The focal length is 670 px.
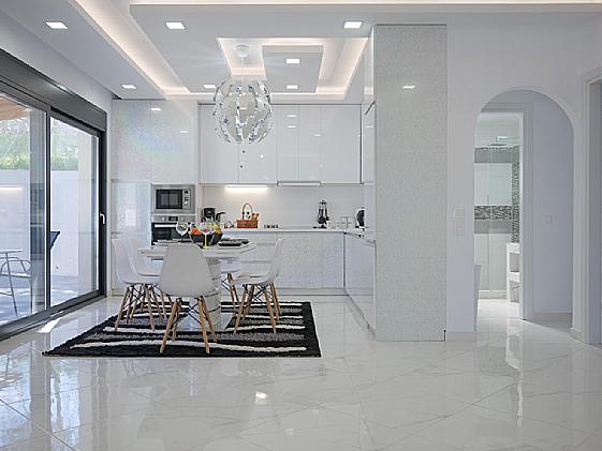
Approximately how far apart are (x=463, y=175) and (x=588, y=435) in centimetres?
296

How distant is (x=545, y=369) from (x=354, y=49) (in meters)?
4.03

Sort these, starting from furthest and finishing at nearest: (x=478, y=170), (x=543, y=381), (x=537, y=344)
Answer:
(x=478, y=170) > (x=537, y=344) > (x=543, y=381)

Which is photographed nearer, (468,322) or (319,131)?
(468,322)

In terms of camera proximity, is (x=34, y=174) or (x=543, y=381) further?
(x=34, y=174)

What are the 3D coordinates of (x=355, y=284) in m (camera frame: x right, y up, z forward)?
(0.63, -0.68, 7.65)

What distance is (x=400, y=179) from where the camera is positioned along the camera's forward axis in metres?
5.77

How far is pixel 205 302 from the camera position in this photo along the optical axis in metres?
5.94

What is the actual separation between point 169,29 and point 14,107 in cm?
155

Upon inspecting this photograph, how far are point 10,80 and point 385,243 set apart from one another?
351 centimetres

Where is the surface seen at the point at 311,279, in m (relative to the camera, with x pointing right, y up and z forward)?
(0.15, -0.74, 9.19)

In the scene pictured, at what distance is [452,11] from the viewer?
541 cm

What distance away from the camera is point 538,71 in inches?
233

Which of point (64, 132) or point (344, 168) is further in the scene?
point (344, 168)

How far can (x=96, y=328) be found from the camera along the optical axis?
622 cm

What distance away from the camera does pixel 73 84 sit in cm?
738

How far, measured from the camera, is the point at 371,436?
320 cm

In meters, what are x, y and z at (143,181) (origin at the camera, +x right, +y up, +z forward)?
(-2.15, 0.60, 9.11)

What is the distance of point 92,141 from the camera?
8.50 metres

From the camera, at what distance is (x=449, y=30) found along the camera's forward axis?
5.81m

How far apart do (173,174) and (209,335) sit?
3889 millimetres

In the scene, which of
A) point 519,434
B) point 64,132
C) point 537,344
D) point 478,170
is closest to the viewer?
point 519,434

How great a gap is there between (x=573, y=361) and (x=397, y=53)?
9.47 feet
